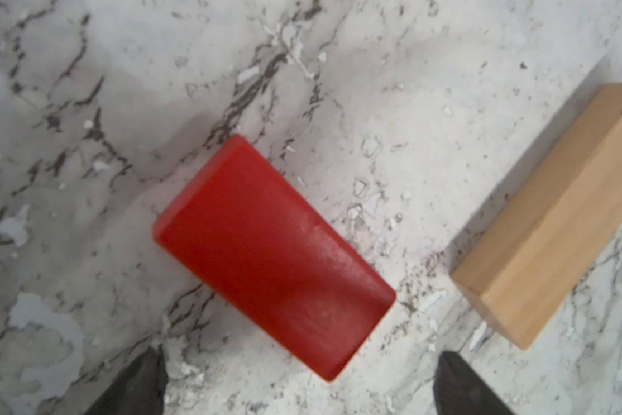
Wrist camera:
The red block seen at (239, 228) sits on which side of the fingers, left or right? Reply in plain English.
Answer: Left for the red block seen at (239, 228).
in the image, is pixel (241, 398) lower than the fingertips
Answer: Yes.
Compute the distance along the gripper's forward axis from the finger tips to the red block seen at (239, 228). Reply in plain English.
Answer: Close to 0.7 centimeters.
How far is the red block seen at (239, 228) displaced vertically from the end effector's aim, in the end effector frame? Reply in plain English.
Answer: Roughly 3.5 centimeters up.
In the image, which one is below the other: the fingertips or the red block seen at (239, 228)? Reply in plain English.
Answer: In the image, the fingertips are below the red block seen at (239, 228).
